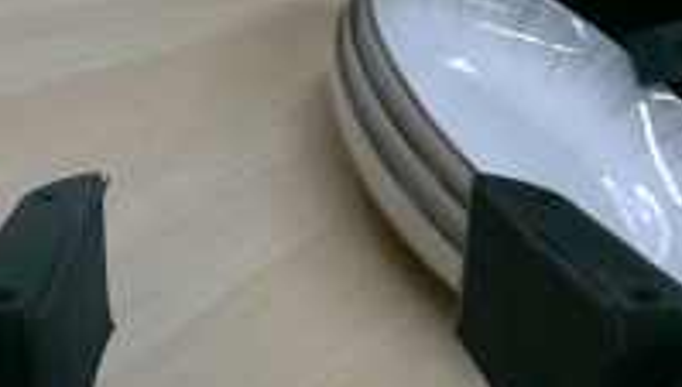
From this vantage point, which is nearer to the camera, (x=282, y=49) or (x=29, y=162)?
(x=29, y=162)

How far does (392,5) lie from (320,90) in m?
0.04

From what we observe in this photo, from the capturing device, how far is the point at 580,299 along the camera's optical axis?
0.08m

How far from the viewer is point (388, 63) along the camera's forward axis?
225 mm

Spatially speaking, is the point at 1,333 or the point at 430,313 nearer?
the point at 1,333

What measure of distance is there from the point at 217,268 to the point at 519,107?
18.8 cm

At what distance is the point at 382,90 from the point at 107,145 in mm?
82

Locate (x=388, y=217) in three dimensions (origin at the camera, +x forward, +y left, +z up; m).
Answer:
(0.234, -0.014, -0.007)

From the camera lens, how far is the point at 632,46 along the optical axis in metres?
0.34

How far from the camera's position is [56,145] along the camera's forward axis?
195 mm

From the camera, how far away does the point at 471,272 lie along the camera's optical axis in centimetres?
10.3

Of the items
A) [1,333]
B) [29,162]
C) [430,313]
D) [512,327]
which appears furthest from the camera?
[430,313]

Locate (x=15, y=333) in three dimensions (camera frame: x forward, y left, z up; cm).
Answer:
(6.6, 3.0, -1.3)

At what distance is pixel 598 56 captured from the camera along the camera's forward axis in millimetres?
349

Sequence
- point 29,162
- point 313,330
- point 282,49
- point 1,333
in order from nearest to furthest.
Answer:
1. point 1,333
2. point 29,162
3. point 313,330
4. point 282,49

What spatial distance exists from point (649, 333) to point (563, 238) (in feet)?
0.05

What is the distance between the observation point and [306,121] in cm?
26.8

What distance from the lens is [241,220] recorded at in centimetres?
21.7

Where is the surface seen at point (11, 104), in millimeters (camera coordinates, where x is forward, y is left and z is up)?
(194, 91, 25)

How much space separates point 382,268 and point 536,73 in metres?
0.15

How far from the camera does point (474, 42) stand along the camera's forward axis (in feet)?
1.09

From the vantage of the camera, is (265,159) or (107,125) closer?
(107,125)

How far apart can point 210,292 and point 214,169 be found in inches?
1.79
